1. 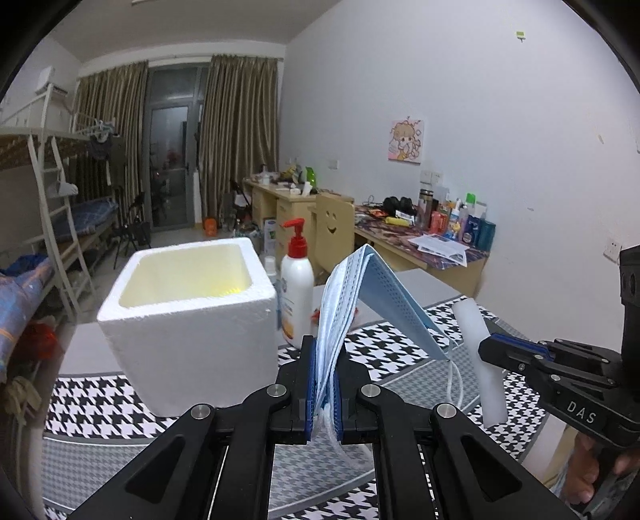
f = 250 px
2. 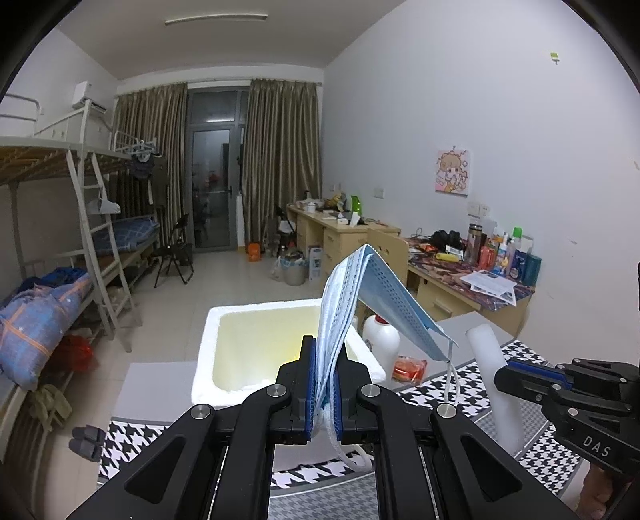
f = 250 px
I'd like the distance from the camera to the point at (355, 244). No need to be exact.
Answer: The point at (355, 244) sits about 185 cm away.
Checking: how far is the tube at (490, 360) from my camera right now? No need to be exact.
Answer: Somewhere near 14 cm.
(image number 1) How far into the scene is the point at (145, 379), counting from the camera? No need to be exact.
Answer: About 19 cm.
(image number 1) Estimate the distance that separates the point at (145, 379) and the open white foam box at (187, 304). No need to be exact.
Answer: Roughly 11 cm in a straight line.
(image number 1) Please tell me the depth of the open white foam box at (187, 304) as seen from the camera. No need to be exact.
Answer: About 19 cm.
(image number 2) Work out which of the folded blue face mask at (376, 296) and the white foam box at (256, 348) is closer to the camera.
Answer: The folded blue face mask, I think.
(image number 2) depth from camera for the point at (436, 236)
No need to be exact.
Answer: Depth: 132 cm.
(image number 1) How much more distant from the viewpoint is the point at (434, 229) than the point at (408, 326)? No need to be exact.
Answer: Roughly 103 cm.
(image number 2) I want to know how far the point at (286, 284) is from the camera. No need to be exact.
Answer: Somewhere near 266 cm.
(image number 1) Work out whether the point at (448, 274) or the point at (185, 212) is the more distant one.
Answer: the point at (185, 212)
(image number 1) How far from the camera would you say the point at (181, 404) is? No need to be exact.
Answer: 23 cm from the camera.
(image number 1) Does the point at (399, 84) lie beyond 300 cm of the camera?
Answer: No
